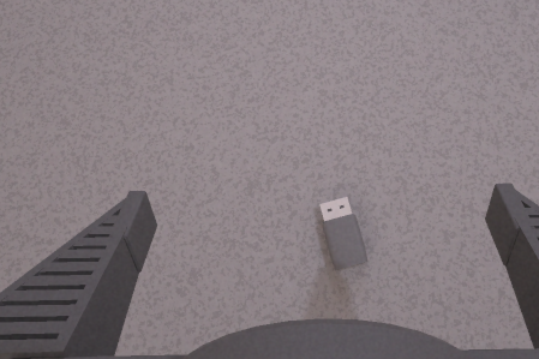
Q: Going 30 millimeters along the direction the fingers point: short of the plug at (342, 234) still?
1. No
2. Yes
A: 2
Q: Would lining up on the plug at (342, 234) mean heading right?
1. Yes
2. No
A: 1
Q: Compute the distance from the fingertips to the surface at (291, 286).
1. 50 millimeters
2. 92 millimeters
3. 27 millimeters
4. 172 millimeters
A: 2
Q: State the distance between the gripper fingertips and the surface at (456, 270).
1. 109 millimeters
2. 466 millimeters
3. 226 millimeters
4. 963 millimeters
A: 1
